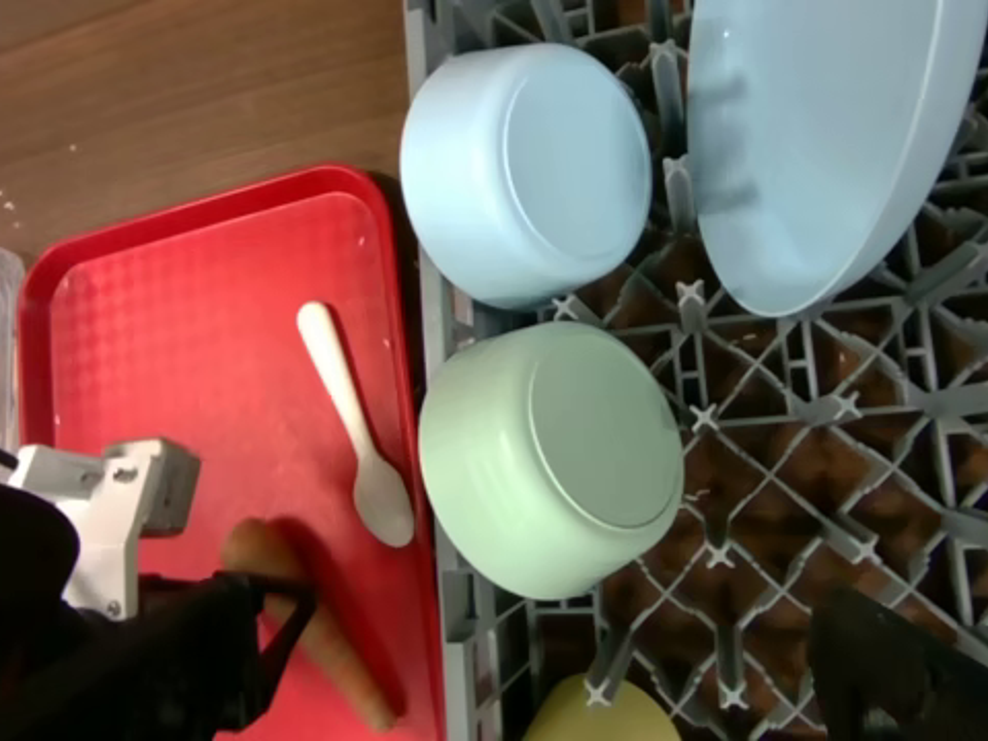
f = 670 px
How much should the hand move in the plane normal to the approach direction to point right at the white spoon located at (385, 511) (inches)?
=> left 3 in and down 6 in
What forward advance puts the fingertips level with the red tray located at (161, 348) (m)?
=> approximately 0.34 m
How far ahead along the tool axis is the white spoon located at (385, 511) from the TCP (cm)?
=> approximately 24 cm
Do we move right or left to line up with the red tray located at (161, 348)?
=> left
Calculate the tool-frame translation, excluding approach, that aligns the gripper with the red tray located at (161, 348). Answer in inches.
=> left 10 in and down 4 in
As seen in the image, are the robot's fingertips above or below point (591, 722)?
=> above
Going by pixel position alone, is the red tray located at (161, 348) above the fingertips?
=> yes
